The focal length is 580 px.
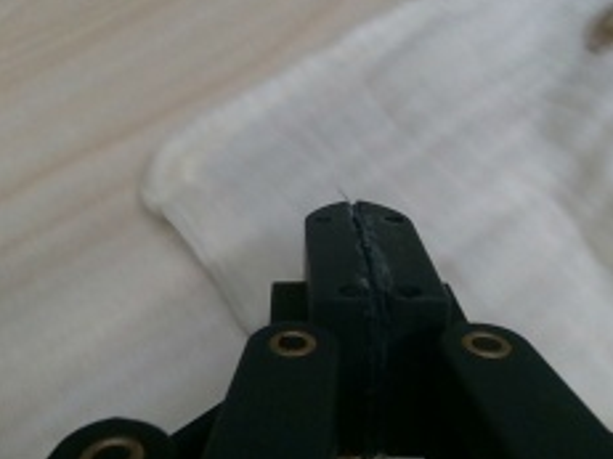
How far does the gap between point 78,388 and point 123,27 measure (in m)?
0.104

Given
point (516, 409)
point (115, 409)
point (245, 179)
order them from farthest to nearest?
1. point (245, 179)
2. point (115, 409)
3. point (516, 409)

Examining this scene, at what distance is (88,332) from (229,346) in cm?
3.3

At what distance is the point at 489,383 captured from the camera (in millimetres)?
67

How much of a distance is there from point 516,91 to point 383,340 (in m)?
0.106

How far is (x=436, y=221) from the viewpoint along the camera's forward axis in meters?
0.144

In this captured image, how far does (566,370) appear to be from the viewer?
0.130m

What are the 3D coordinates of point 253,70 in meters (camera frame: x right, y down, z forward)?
(-0.015, -0.045, 0.162)

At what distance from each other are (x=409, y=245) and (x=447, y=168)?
0.062 m

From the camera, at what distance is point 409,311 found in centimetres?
8.0

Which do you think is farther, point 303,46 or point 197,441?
point 303,46

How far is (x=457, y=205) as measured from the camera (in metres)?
0.145

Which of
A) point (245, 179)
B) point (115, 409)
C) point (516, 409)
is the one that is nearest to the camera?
point (516, 409)

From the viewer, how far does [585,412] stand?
6.1cm

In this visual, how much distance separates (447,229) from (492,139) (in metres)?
0.030

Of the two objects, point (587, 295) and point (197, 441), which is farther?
point (587, 295)

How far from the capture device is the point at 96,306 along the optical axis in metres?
0.136

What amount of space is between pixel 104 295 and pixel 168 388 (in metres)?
0.028

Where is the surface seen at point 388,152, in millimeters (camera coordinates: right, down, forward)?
(22, -20, 152)

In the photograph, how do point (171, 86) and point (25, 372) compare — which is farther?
point (171, 86)

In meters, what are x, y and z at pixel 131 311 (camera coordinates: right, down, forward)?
(-0.041, 0.019, 0.135)

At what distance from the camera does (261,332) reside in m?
0.077

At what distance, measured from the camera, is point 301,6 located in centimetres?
17.1
